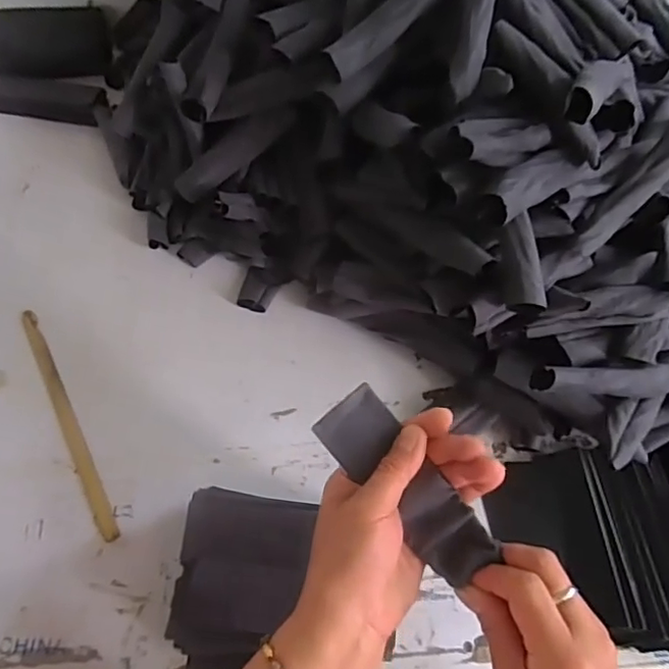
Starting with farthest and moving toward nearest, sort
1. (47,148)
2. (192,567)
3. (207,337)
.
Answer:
(47,148) → (207,337) → (192,567)

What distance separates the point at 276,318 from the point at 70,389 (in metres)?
0.221

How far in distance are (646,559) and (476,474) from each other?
261mm

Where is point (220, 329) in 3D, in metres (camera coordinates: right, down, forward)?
(-0.123, -0.005, 0.636)

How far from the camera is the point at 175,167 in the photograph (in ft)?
2.185

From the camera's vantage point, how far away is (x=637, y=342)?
51.9cm

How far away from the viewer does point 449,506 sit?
35.9 cm

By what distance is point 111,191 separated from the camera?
71.4 cm

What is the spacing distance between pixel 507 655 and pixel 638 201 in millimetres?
372

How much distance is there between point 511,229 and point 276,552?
0.312 metres

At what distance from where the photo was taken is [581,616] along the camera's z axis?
311mm

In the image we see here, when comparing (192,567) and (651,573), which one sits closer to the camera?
(192,567)

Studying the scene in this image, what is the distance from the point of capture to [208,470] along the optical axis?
55.5 centimetres

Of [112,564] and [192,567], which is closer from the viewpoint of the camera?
[192,567]

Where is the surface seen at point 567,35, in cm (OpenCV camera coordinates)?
(20.6, -26.4, 52.5)

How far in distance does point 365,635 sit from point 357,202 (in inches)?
15.00

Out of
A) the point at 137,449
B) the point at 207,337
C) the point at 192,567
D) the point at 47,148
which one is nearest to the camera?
the point at 192,567

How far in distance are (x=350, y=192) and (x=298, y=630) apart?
0.387 m

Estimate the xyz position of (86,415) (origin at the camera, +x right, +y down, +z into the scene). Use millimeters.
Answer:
(-246, 80, 581)

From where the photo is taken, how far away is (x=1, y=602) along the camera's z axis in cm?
49.1

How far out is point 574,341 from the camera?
0.524m

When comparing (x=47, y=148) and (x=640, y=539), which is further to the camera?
(x=47, y=148)

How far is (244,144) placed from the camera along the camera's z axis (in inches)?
23.95
